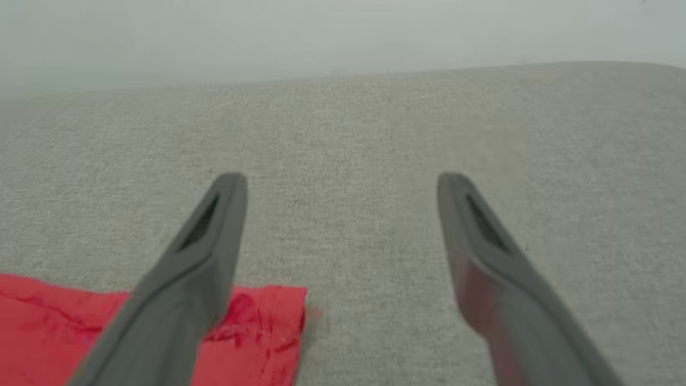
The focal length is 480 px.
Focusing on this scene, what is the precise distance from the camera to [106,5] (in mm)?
533

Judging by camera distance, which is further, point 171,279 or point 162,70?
point 162,70

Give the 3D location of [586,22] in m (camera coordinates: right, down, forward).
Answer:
(0.289, -0.203, 0.558)

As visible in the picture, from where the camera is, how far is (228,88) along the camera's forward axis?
1.352 ft

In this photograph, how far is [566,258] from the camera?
24.2 centimetres

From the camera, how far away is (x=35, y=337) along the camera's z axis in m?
0.219

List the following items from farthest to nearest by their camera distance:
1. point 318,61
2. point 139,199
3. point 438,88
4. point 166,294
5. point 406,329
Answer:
point 318,61 > point 438,88 > point 139,199 > point 406,329 > point 166,294

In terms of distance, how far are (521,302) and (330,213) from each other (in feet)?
0.647

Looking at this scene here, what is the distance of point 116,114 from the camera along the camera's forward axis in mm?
379

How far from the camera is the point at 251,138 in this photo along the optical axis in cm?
33.4

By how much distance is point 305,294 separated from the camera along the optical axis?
0.222m

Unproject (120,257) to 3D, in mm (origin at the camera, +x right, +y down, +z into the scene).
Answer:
(-118, 34, 255)

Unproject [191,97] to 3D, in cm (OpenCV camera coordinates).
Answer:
(-12.8, -8.1, 40.0)

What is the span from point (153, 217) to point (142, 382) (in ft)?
0.736

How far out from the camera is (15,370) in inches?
8.18

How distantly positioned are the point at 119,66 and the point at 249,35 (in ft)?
0.564

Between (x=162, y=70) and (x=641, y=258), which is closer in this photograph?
(x=641, y=258)

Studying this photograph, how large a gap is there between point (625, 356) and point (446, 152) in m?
0.150

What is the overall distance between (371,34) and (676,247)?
407mm

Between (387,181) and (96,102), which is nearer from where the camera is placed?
(387,181)

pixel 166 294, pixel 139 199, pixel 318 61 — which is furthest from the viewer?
pixel 318 61

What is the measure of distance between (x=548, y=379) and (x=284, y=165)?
0.825 ft

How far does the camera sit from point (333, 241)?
25.5cm
